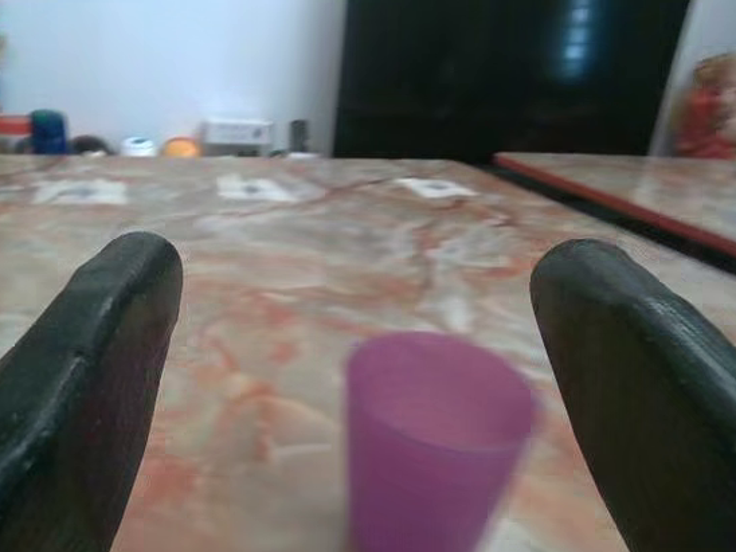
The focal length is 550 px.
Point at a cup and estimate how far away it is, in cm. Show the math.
Location: (430, 447)
Endpoints: (348, 446), (524, 446)
Size in pixels = 524 - 348 = 176 px
Actual size ~ 6.0 cm
Distance from the camera = focal length * actual size / size in pixels = 550 * 6.0 / 176 = 18.8 cm
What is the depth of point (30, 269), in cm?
45.1
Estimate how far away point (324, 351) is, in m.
0.369
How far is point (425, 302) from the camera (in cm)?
45.6
